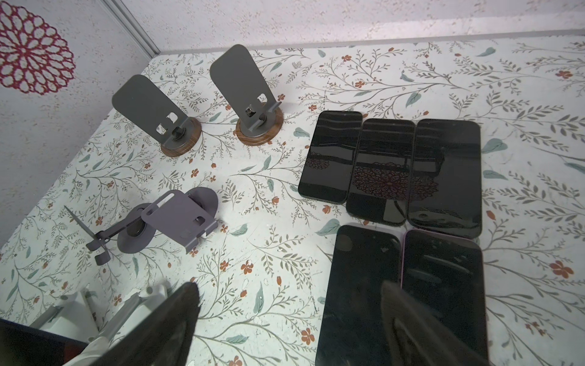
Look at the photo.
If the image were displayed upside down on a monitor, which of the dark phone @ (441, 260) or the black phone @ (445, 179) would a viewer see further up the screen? The dark phone.
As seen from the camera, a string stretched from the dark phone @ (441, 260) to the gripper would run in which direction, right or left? Left.
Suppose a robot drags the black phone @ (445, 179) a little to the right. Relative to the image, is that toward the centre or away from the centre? Away from the centre.
